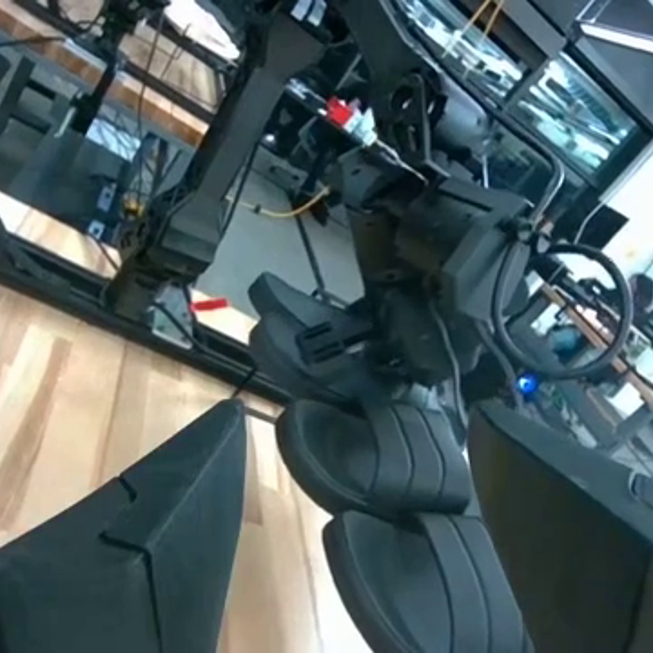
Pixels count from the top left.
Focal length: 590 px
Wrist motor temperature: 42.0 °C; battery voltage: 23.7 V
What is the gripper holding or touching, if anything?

The gripper doesn't appear to be holding anything.

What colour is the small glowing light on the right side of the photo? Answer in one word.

Blue

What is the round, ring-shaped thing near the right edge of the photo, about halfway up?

A black hoop or ring

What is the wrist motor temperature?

42.0 °C

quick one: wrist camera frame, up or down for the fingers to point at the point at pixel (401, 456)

Looks like down.

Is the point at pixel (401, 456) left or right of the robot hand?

Going by the photo, right.

